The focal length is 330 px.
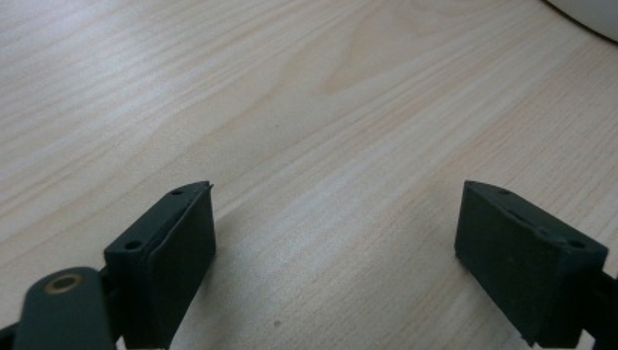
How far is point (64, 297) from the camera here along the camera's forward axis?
54 millimetres

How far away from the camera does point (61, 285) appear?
0.059 meters

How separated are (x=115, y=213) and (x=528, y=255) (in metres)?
0.120

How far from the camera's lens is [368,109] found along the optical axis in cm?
13.6

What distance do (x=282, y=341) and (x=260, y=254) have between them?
1.06 inches

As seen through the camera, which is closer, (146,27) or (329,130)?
(329,130)

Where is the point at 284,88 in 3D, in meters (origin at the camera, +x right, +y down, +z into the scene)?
(-0.011, -0.037, 0.141)

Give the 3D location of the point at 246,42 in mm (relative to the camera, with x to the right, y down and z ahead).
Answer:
(-29, -62, 154)

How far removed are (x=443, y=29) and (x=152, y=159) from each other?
14.8 centimetres

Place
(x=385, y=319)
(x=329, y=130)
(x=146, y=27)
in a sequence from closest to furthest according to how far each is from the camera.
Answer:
1. (x=385, y=319)
2. (x=329, y=130)
3. (x=146, y=27)

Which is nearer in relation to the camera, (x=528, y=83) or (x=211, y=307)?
(x=211, y=307)

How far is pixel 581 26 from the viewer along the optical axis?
0.542ft

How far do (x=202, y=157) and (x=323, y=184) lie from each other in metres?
0.046

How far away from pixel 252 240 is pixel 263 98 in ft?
0.201

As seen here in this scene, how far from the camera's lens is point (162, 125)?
130 mm

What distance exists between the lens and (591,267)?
0.059 meters

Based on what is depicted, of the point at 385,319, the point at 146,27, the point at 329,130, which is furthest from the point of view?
the point at 146,27

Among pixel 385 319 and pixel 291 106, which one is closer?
pixel 385 319

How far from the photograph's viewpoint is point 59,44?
0.151 m

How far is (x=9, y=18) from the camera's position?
0.159 m

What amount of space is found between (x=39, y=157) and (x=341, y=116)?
116 millimetres

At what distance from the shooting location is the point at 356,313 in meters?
0.098

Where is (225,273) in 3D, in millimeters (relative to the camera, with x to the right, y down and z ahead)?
(-26, 31, 103)
